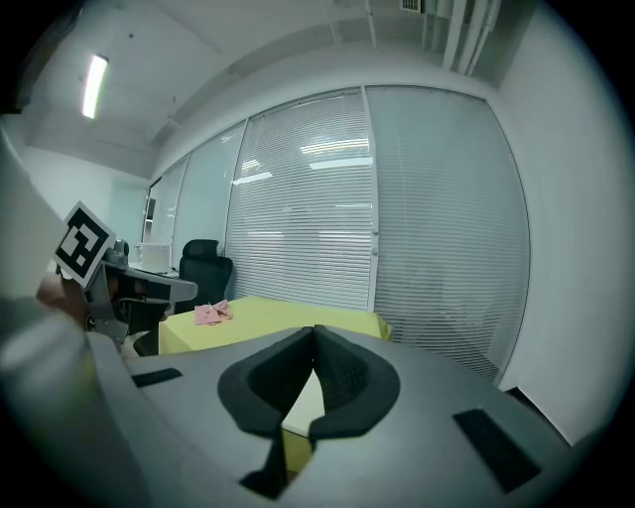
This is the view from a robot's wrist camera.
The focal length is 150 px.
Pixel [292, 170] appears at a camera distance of 91 centimetres.
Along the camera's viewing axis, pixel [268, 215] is 94 centimetres out.
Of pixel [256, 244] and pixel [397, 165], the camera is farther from pixel [256, 244].
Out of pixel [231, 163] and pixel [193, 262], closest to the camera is pixel [193, 262].
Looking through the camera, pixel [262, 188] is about 98 centimetres away.
